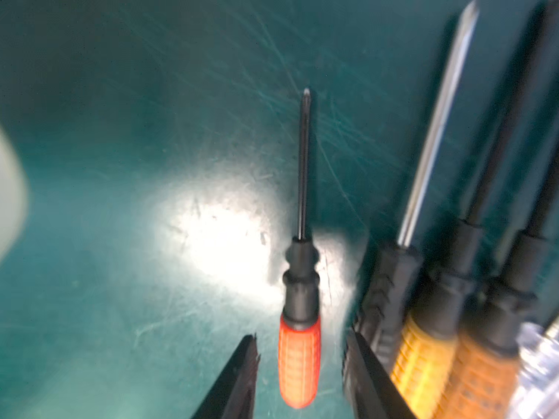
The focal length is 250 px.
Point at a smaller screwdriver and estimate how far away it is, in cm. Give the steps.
Pixel: (298, 339)
Endpoints: (299, 128), (299, 408)
Span in pixels = 408 - 128 = 280 px
Physical span ≈ 10.5 cm
Distance = focal length × physical span / span in pixels = 250 × 10.5 / 280 = 9.4 cm
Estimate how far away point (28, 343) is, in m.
0.134
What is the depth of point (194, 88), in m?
0.085
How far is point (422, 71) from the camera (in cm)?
7.9
